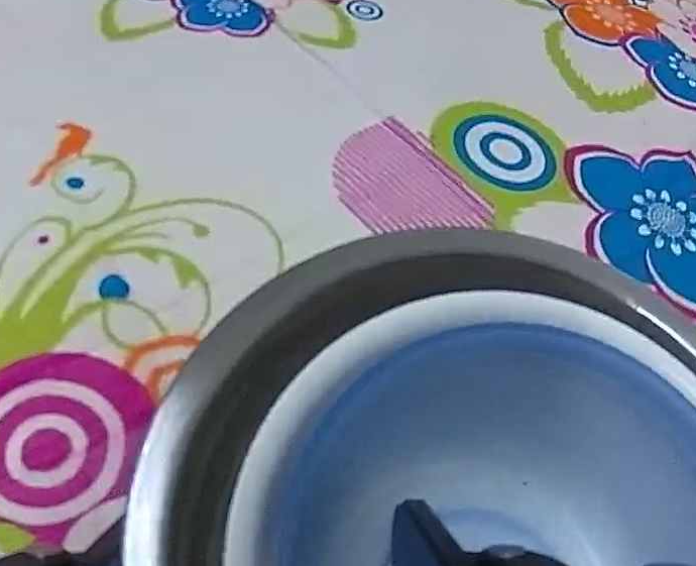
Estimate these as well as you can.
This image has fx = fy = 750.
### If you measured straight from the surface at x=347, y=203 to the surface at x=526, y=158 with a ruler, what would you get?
0.074 meters.

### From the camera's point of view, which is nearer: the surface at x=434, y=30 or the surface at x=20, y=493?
The surface at x=20, y=493.

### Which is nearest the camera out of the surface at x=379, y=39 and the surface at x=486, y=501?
The surface at x=486, y=501.

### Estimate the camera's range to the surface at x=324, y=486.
0.131 meters.

